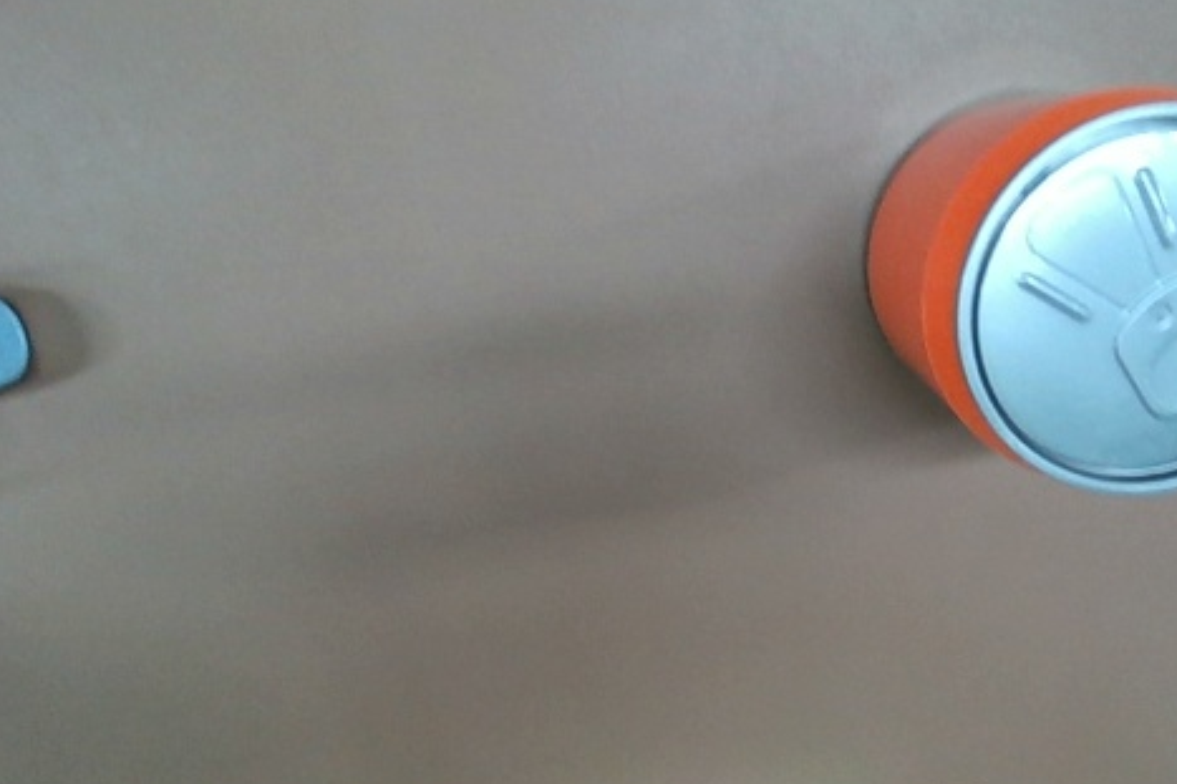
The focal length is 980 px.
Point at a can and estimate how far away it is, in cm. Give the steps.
Position in the image: (1112, 270)
Endpoints: (1110, 92), (1110, 490)
Span in the image = 490 − 92 = 398 px
Physical span ≈ 16.9 cm
Depth = focal length × physical span / span in the image = 980 × 16.9 / 398 = 41.6 cm
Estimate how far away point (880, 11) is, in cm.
55.7
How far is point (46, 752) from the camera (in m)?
0.721
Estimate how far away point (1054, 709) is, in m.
0.700
